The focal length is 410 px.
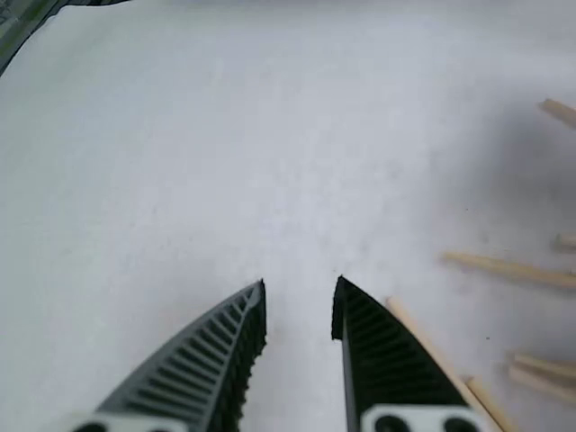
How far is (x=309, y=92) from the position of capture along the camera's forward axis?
0.30 meters

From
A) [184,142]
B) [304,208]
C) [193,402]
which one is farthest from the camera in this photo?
[184,142]

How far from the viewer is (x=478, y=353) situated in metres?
0.18

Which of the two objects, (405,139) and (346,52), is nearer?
(405,139)

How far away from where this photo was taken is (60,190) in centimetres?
32.4

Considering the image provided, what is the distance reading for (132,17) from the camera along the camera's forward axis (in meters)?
0.45

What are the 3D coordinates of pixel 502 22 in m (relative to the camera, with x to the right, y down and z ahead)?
(0.147, -0.133, 0.279)

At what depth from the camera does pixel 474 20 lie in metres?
0.29

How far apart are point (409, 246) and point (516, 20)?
0.19 m

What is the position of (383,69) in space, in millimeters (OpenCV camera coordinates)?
(68, -104, 289)

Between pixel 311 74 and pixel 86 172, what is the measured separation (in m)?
0.19

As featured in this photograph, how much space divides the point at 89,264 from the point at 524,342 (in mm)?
253

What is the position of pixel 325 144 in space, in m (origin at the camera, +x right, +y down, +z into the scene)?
(0.025, -0.048, 0.268)

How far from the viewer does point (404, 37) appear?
11.82 inches

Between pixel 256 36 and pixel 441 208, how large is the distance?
235 mm

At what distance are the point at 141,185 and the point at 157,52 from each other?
0.556ft

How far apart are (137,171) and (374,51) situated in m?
0.20

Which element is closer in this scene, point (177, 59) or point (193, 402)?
point (193, 402)

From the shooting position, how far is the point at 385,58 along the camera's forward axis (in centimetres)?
29.5

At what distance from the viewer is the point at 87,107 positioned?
0.38 m

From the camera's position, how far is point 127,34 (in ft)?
1.42

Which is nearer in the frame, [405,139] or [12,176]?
[405,139]

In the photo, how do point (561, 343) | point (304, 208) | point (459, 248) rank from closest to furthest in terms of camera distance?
point (561, 343) → point (459, 248) → point (304, 208)
